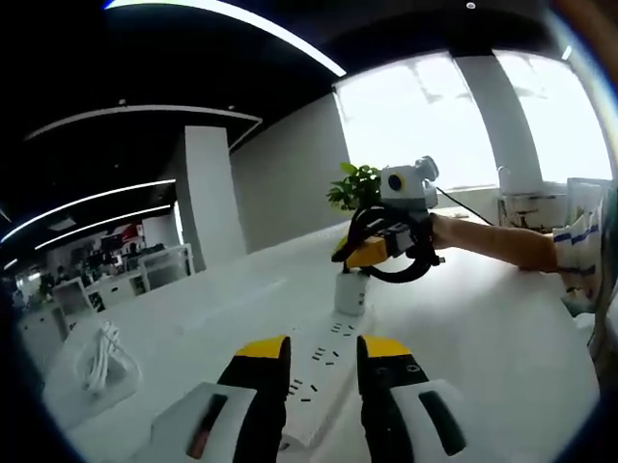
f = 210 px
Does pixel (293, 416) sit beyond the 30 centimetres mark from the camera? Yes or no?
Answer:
no
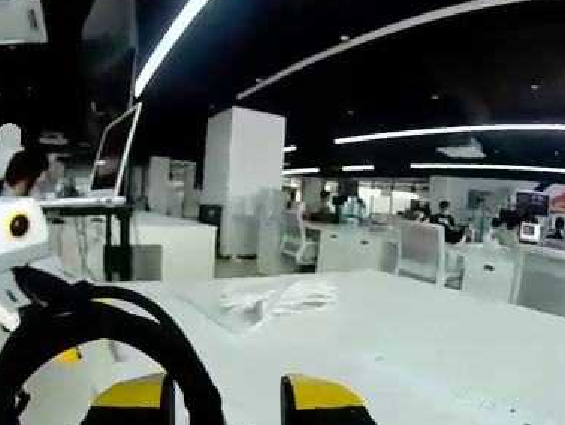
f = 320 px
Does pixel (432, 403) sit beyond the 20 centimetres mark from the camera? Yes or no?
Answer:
yes
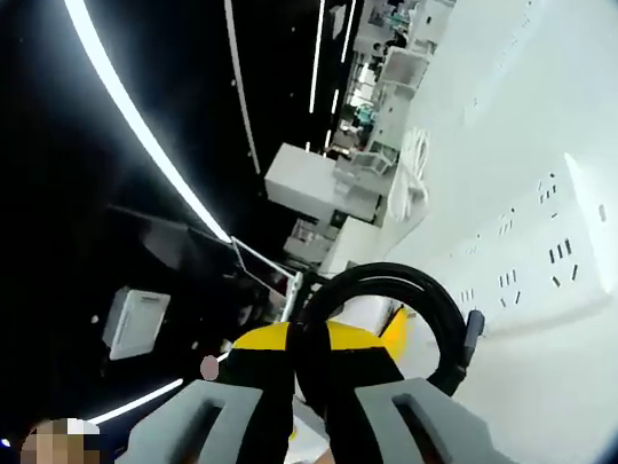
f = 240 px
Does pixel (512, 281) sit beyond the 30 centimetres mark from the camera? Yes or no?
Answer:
no
